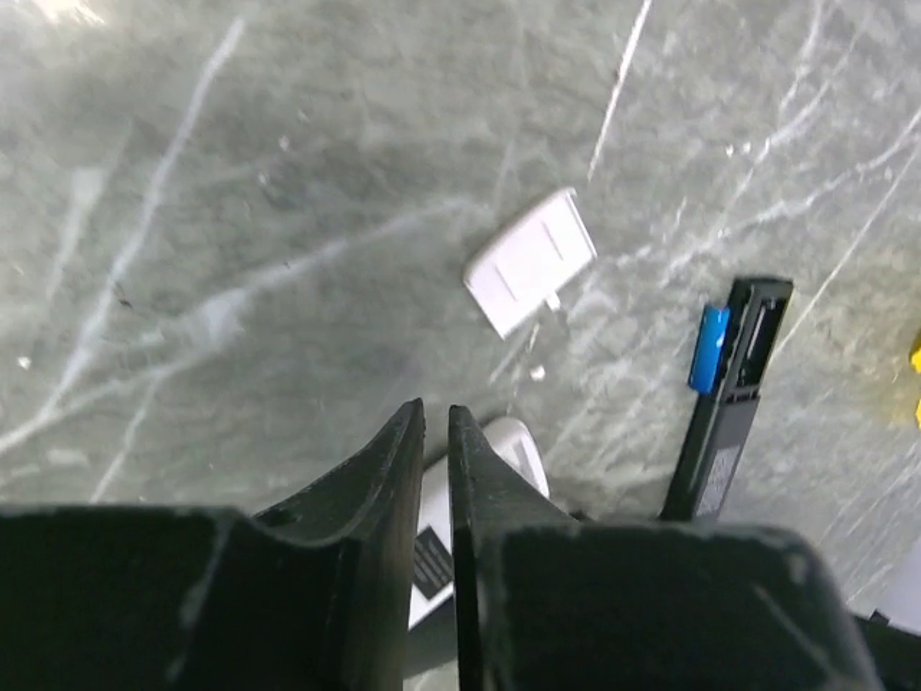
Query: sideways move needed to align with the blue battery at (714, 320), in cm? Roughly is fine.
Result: 12 to the right
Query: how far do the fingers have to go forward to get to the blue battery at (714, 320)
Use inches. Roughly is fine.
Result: 4
